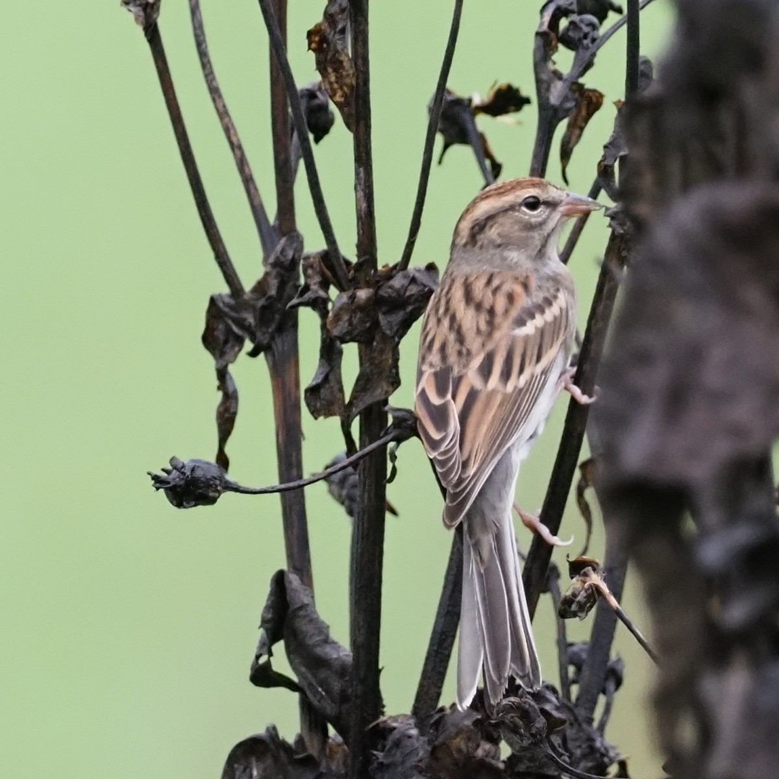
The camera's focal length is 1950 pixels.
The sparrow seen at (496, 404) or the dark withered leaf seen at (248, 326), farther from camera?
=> The sparrow.
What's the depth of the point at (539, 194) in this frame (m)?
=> I'd estimate 0.516 m.
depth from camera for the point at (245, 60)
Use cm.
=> About 64.9 cm from the camera.
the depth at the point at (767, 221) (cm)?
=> It's about 21.6 cm away.
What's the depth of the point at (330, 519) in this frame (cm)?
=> The camera is 64.5 cm from the point at (330, 519).
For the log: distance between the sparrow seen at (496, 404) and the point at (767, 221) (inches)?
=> Around 10.9 in, point to point.
